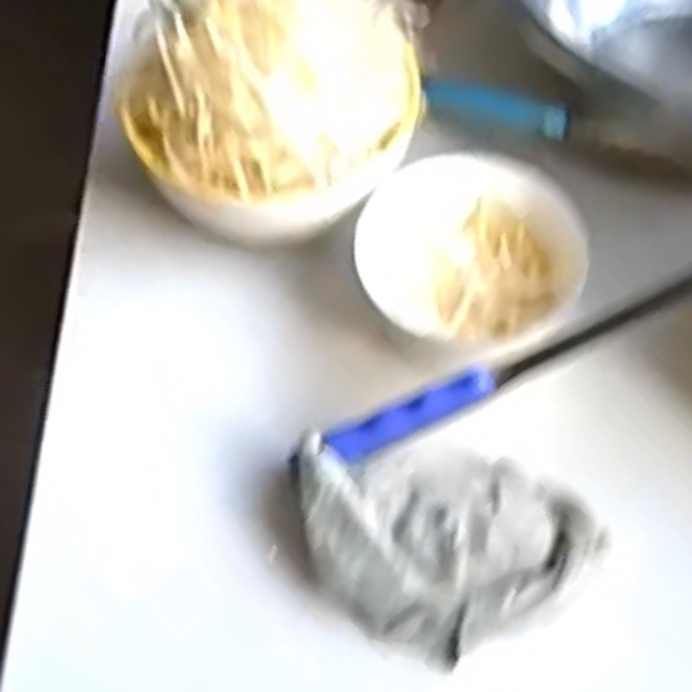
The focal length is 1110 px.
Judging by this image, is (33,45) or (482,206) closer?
(482,206)

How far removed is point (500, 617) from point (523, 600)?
1.6 cm

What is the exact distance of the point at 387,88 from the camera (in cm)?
64.4

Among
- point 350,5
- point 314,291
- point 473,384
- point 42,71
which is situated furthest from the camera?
point 42,71

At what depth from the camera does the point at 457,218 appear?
676 millimetres

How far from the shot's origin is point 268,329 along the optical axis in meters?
0.701

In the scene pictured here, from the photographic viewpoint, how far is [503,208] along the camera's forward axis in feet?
2.212

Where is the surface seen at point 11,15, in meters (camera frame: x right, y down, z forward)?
(-0.574, -0.564, 2.016)

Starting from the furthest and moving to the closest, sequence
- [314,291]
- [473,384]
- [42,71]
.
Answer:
[42,71]
[314,291]
[473,384]

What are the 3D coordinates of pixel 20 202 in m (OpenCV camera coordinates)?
(-0.558, -0.242, 1.977)

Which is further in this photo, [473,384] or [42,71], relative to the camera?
[42,71]

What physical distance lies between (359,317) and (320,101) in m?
0.132

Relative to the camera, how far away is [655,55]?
83.3 centimetres

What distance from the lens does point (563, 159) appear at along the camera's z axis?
683 mm

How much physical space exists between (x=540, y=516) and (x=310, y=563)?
0.410 ft

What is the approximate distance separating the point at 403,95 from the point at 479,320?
0.442 ft

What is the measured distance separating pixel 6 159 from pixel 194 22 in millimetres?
1459

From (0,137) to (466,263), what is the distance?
1.516 m

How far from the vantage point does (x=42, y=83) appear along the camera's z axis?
1.993 m

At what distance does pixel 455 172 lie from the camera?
66.8 cm

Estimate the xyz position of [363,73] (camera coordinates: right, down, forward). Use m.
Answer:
(0.011, -0.151, 0.640)

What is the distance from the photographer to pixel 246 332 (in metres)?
0.706

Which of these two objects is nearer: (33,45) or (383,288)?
(383,288)
